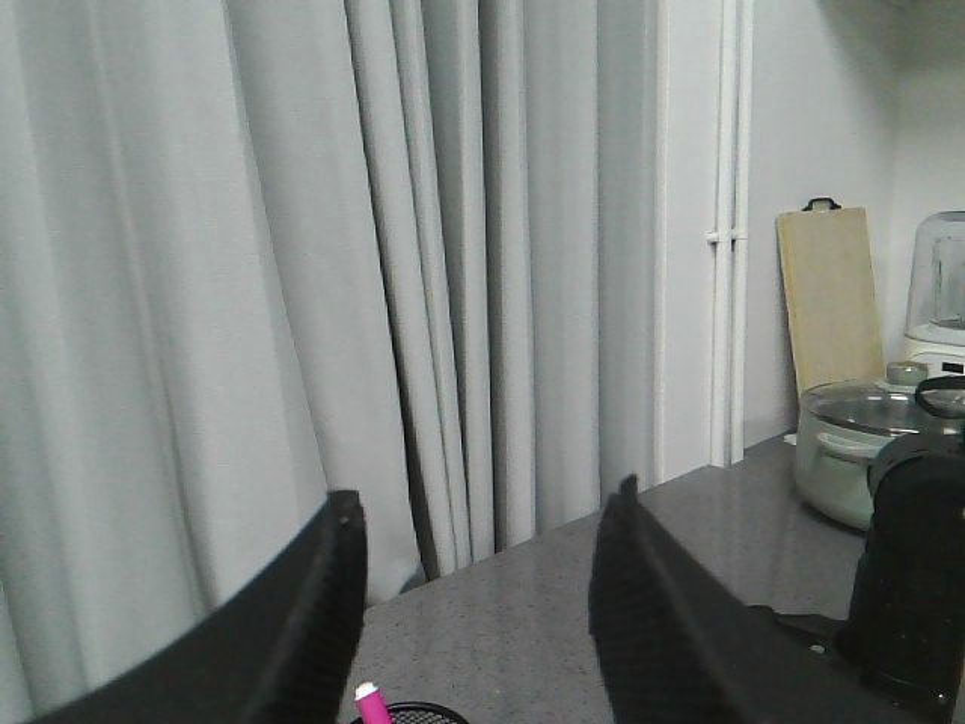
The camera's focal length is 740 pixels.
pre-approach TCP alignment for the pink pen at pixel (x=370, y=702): left: 5.6 cm / down: 24.6 cm
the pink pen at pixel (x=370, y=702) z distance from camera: 39.1 cm
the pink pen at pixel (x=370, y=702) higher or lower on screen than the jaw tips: lower
